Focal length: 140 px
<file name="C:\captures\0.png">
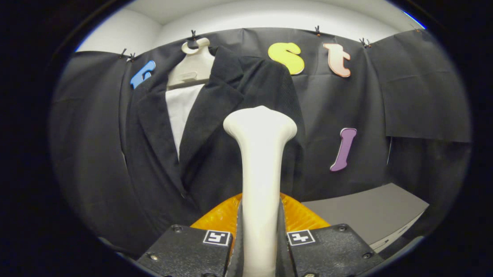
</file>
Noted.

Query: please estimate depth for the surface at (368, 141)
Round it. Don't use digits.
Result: fifty-five centimetres
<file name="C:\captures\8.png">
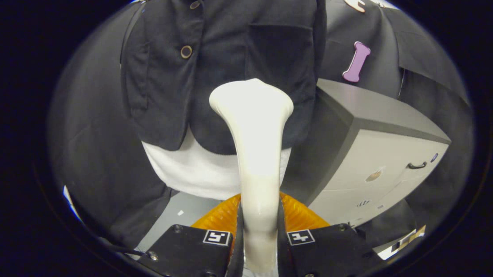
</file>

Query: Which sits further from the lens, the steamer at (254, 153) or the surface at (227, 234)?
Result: the steamer at (254, 153)
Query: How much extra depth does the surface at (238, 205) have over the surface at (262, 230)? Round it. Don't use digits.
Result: two centimetres
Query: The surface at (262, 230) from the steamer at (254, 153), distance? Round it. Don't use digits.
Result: seven centimetres
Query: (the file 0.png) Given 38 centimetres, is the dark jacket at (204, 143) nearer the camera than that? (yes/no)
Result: yes
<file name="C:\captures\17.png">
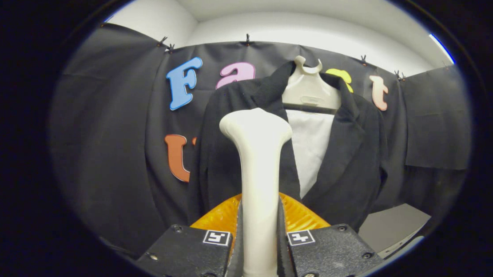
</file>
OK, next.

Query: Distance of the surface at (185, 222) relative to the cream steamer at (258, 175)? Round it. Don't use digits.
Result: eighty-three centimetres
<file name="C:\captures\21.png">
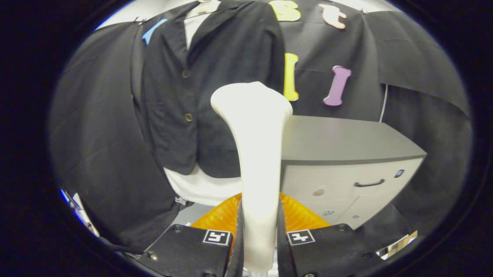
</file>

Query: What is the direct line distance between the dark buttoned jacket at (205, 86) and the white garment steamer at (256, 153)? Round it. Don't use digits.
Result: nineteen centimetres
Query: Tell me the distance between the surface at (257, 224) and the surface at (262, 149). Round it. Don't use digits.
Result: seven centimetres
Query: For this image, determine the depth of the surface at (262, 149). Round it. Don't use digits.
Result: twelve centimetres
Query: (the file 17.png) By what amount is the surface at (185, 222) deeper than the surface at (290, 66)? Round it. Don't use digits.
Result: forty centimetres
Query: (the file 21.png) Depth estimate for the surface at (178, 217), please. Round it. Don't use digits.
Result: sixty-two centimetres
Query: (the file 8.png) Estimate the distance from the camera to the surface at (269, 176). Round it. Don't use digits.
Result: eleven centimetres
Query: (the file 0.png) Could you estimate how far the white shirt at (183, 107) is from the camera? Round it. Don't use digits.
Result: twenty centimetres
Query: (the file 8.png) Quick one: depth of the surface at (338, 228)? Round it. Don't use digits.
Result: five centimetres
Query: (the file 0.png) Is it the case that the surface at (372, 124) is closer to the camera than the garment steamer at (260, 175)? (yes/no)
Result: no
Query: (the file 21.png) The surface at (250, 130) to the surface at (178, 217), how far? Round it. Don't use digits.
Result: eighty-two centimetres
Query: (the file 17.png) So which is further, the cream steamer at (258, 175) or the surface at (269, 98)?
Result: the surface at (269, 98)
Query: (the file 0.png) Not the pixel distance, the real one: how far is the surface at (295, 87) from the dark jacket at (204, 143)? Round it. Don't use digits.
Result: fifty-one centimetres
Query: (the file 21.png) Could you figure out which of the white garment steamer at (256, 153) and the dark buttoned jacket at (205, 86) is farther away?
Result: the dark buttoned jacket
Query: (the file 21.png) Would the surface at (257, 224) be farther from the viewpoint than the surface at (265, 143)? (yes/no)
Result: no
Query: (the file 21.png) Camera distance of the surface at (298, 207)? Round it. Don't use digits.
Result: ten centimetres
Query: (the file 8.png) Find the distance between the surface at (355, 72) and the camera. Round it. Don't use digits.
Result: forty-six centimetres
